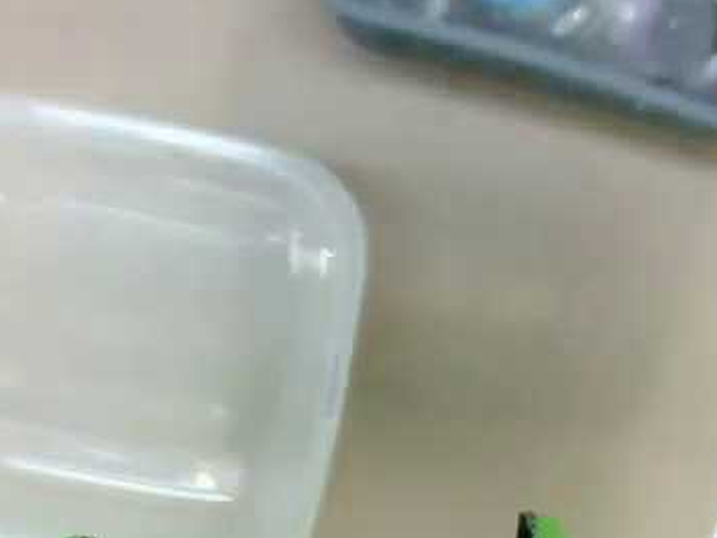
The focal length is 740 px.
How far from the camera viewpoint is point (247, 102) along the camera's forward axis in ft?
1.098

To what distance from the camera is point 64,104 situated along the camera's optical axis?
0.330 m

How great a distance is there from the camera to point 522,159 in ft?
1.124

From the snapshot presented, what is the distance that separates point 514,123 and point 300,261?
12.0 centimetres

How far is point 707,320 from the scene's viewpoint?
14.09 inches

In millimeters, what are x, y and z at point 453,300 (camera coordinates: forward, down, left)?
(352, 15, -45)

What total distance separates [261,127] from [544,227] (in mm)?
141

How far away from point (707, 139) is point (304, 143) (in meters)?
0.201

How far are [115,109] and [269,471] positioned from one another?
0.636ft

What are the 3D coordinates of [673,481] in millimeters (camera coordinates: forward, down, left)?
(373, 112, -177)

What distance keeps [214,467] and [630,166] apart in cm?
25.5

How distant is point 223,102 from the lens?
334 mm

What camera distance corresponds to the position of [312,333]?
0.350 metres

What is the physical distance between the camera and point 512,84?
1.107 feet

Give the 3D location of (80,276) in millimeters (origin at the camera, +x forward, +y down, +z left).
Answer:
(340, 1, 134)

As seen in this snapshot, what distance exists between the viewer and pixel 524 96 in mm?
339

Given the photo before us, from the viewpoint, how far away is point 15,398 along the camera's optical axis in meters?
0.346

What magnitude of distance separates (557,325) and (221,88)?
19.6cm
